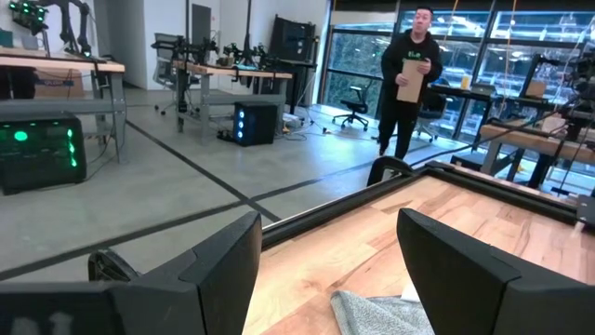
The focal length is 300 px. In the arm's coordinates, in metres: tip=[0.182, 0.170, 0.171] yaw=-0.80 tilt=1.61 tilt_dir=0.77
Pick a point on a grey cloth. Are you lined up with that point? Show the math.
Grey cloth: pixel (383, 315)
Spot straight below the gripper: below the image
Offset right in the image ≈ 0.091 m
Offset up in the image ≈ 0.130 m
Image right, in the arm's axes = (cos(yaw), sin(yaw)) = (cos(-0.80), sin(-0.80)) = (0.697, -0.717)
Image up, in the arm's axes = (-sin(yaw), cos(yaw)) = (0.717, 0.697)
Move = offset right × image right + offset up × image up = 0.091 × (0.697, -0.717) + 0.130 × (0.717, 0.697) = (0.157, 0.025) m
New position = tip + move = (0.182, 0.170) + (0.157, 0.025) = (0.339, 0.195) m
Length of the move = √(0.157² + 0.025²) = 0.159 m
Lined up (within 0.02 m)? 0.159 ≥ 0.02, so no
